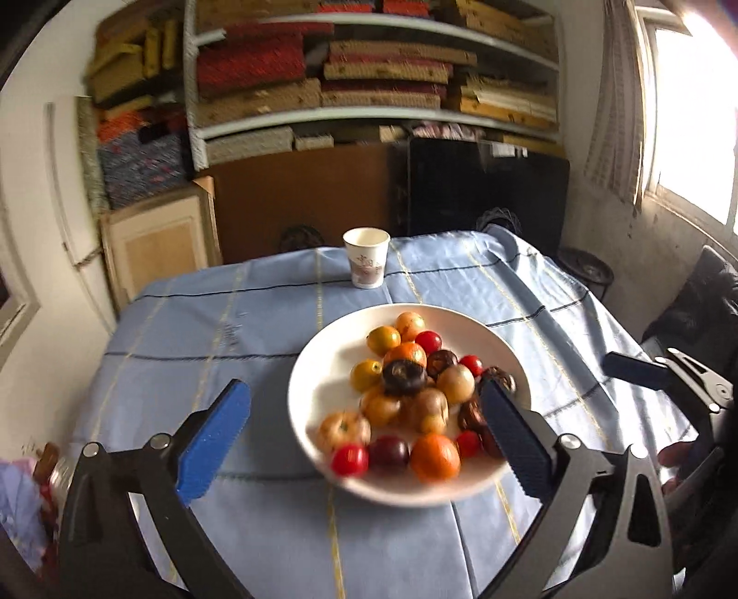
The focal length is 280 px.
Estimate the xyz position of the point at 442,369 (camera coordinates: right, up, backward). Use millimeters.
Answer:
(81, -69, -286)

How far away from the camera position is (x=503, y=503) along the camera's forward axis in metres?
0.188

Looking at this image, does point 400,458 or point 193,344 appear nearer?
point 400,458

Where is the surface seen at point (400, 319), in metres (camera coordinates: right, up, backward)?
(0.043, -0.019, -0.347)

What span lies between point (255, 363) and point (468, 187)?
45.92 inches

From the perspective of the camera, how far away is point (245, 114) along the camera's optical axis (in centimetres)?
88.7

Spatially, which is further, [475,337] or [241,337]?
[241,337]

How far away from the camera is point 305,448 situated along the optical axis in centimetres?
21.2

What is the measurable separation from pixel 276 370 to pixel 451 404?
0.205m

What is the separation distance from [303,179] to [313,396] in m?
1.057

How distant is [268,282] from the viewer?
19.02 inches

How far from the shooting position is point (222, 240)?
1150 millimetres

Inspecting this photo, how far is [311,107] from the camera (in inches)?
37.15

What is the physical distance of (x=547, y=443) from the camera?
0.063 m

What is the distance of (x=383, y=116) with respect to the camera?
1030 mm

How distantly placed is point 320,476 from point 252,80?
120.3 cm

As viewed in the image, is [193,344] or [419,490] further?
[193,344]

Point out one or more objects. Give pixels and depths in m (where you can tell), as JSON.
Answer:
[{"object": "white paper cup", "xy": [366, 257], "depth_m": 0.426}, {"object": "jar", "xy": [56, 475]}, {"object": "white bowl", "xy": [318, 369], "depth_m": 0.303}]
